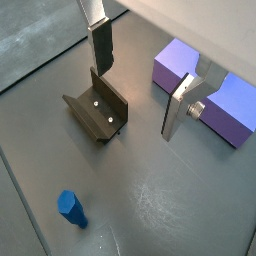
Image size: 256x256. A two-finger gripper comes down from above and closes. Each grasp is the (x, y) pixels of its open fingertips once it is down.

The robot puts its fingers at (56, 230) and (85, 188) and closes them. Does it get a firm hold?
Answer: Yes

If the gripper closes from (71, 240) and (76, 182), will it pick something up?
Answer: Yes

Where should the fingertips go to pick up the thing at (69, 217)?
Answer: [[60, 229], [84, 192]]

